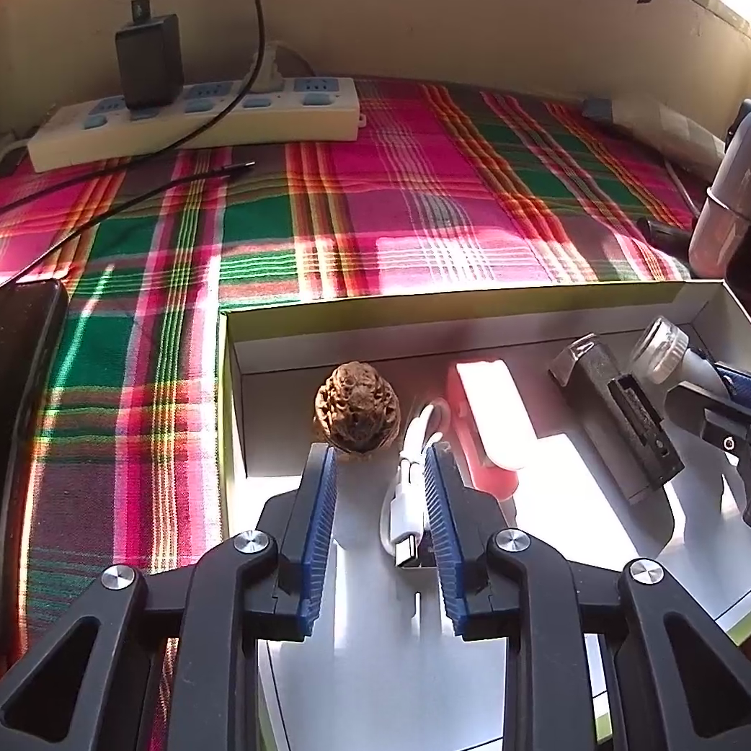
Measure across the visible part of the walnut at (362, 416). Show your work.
True size ≈ 2.7 cm
Edge pixels: (326, 380), (389, 443)
Size in the image = √((389 - 326)² + (443 - 380)²) = 89 px
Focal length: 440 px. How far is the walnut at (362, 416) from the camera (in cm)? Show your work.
Distance from the camera = focal length × true size / size in the image = 440 × 2.7 / 89 = 13.3 cm
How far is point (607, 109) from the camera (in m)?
0.37
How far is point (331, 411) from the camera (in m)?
0.13
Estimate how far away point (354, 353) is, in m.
0.16
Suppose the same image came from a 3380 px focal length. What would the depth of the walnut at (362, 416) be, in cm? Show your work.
Distance from the camera = focal length × true size / size in the image = 3380 × 2.7 / 89 = 102.5 cm
